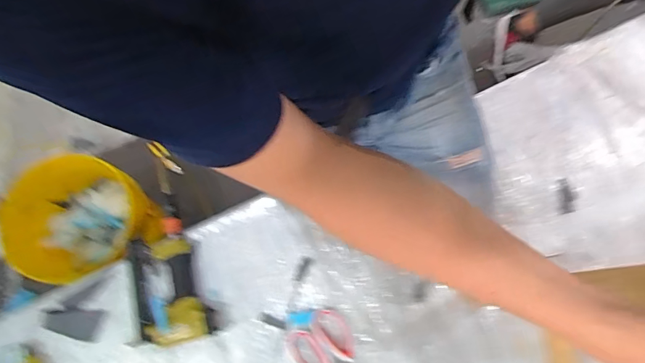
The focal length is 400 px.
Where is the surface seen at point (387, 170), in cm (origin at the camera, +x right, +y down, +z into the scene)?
(5.0, -0.8, 30.5)

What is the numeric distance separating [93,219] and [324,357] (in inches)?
36.97

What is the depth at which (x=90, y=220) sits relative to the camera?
4.021 ft

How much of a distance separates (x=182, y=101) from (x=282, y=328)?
1.692 feet

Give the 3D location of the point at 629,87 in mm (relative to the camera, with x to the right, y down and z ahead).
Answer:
(617, -187, 794)

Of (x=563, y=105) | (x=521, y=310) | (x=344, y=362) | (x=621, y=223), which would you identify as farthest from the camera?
(x=563, y=105)

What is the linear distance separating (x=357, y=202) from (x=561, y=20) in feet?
4.382

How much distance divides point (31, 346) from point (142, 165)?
892 mm

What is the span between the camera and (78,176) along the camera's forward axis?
124.2 cm

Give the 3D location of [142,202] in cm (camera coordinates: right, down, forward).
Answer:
(-48.5, 5.9, 107.5)

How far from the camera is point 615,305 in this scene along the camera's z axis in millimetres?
218

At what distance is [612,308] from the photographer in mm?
217

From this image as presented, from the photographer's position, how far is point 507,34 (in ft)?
4.976

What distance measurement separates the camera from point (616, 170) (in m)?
0.744

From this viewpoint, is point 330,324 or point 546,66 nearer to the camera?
point 330,324

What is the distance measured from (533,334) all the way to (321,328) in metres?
0.352

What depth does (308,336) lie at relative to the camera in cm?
65.9

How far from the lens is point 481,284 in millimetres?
252

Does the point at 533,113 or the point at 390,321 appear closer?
the point at 390,321

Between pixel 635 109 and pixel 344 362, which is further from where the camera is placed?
pixel 635 109

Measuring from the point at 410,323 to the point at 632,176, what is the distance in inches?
19.93

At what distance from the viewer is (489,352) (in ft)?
2.126

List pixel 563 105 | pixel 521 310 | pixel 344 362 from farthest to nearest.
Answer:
pixel 563 105
pixel 344 362
pixel 521 310
